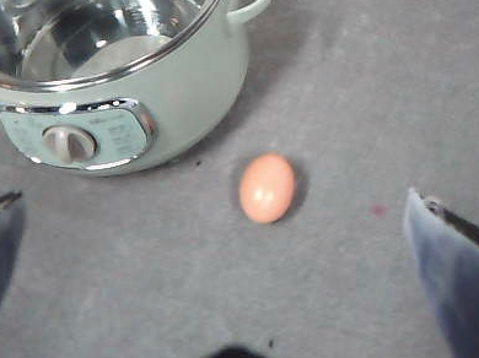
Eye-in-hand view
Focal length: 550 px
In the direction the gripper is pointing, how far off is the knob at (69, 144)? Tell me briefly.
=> 25.5 cm or so.
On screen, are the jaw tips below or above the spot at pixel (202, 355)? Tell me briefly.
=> The jaw tips appear above the spot at pixel (202, 355) in the image.
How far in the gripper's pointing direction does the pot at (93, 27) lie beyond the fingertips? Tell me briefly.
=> 42.4 cm in the pointing direction.
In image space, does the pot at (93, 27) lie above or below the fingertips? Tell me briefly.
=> In the picture, the pot at (93, 27) is above the fingertips.
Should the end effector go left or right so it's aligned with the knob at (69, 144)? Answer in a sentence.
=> That's left.
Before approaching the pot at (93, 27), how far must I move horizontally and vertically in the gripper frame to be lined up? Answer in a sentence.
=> To center the pot at (93, 27) on the tool axis, the gripper moves 13.3 cm to the left and 5.9 cm down.
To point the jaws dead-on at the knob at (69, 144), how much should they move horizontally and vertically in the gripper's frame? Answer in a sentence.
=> It's 11.7 cm to the left and 10.6 cm down in the gripper's frame.
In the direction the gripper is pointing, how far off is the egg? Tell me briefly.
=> 25.6 cm more.
